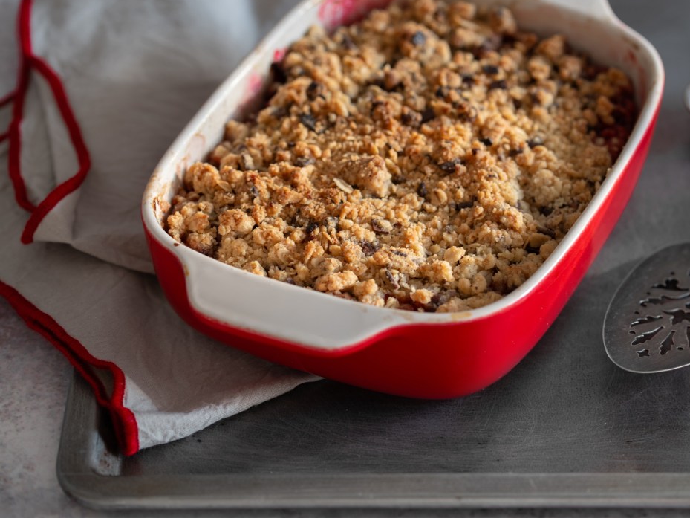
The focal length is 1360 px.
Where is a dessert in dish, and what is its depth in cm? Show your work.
Position in the image: (411, 158)
Edge pixels: (165, 223), (632, 102)
Apparent size = √((632 − 165)² + (223 − 102)²) = 482 px
True size ≈ 22.9 cm
Distance from the camera = focal length × true size ÷ apparent size = 1360 × 22.9 ÷ 482 = 64.6 cm
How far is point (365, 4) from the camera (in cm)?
73.8
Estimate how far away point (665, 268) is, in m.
0.66
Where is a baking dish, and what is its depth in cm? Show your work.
Position in the image: (405, 331)
Edge pixels: (245, 349), (609, 7)
Apparent size = √((609 − 245)² + (349 − 7)²) = 499 px
True size ≈ 21.8 cm
Distance from the camera = focal length × true size ÷ apparent size = 1360 × 21.8 ÷ 499 = 59.4 cm
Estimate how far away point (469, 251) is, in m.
0.61
